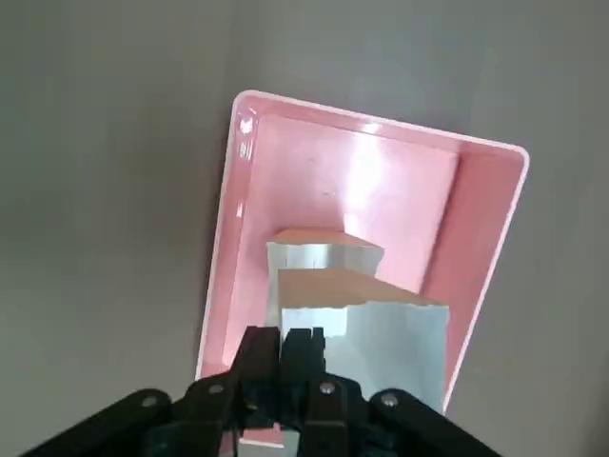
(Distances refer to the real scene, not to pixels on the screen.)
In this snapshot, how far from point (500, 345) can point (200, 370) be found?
1.172ft

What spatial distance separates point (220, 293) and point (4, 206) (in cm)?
26.3

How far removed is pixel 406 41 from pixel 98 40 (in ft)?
0.999

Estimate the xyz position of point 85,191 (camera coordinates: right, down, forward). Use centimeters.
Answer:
(-24.0, -4.4, 39.4)

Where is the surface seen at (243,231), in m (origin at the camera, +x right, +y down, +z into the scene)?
(-0.071, -0.001, 0.407)

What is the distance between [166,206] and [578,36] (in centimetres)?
45.8

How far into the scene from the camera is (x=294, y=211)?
0.404m

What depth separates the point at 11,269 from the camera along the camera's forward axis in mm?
415

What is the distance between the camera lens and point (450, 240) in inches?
15.37

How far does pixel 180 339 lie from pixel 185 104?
26.9cm

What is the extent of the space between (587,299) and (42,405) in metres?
0.685

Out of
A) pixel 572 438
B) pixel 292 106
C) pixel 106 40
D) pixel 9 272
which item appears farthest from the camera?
pixel 572 438

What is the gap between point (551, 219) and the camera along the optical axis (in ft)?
1.358

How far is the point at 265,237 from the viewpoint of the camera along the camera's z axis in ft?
1.344

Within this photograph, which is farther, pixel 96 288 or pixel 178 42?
pixel 96 288

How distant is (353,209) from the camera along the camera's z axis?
404 mm

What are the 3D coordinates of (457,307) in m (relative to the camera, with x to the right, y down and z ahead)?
(0.145, 0.073, 0.356)

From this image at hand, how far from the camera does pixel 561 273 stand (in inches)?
16.94

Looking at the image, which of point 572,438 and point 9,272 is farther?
point 572,438

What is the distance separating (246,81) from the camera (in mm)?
371

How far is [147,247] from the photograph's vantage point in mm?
411

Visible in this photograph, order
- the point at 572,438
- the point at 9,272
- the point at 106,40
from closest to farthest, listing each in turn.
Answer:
the point at 106,40 < the point at 9,272 < the point at 572,438

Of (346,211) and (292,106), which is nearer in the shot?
(292,106)
